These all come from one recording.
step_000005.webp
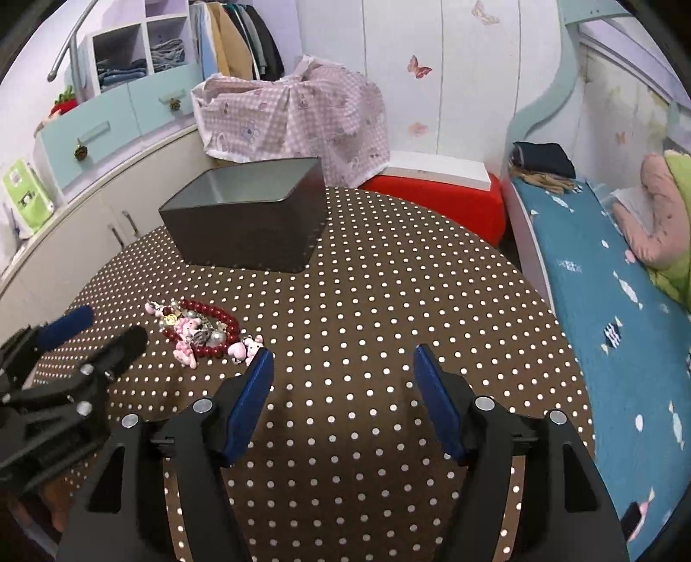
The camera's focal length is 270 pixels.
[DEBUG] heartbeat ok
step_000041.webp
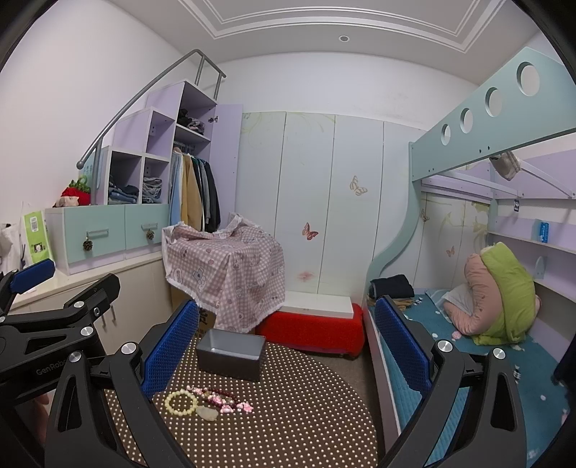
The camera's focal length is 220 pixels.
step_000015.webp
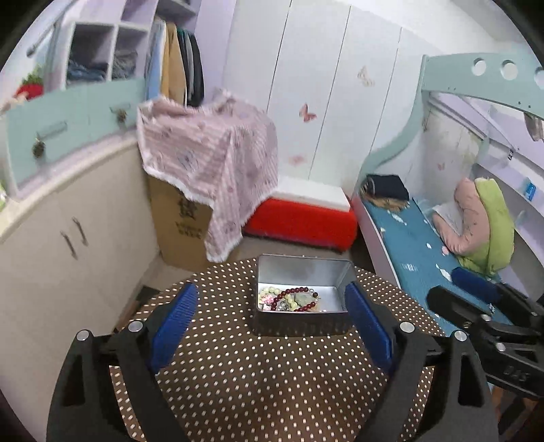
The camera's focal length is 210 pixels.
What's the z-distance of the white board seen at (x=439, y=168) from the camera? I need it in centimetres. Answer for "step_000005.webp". approximately 112.8 centimetres
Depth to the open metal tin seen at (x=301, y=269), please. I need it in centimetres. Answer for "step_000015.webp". approximately 31.5 centimetres
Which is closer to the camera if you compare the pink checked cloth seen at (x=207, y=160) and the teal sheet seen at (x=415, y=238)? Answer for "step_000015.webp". the pink checked cloth
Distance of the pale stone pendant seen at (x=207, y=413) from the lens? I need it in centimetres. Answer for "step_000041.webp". approximately 29.8 centimetres
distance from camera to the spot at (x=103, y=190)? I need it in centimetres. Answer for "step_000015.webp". approximately 60.0 centimetres
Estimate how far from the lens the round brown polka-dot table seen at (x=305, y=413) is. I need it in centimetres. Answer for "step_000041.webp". approximately 32.8 centimetres
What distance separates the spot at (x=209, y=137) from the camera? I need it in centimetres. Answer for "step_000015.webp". approximately 71.7 centimetres
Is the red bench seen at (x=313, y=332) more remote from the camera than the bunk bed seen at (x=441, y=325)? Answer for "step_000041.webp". yes
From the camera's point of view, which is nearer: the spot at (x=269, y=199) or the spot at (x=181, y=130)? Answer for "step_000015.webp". the spot at (x=181, y=130)
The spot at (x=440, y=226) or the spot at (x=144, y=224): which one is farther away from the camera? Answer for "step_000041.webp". the spot at (x=440, y=226)
